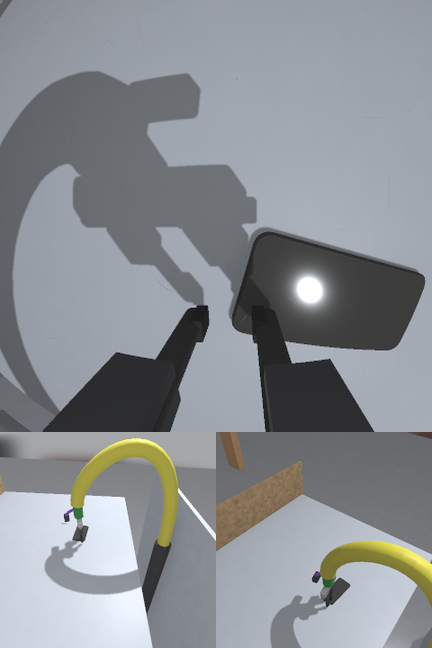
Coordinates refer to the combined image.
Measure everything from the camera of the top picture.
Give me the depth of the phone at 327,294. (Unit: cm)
The depth is 12.7 cm.
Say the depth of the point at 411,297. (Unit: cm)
11.8 cm or so.
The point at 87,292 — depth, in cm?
Around 15.7 cm.
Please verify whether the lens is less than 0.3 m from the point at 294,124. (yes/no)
yes
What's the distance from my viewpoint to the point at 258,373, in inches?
Close to 5.7 in.
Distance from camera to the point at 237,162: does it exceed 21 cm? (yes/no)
no
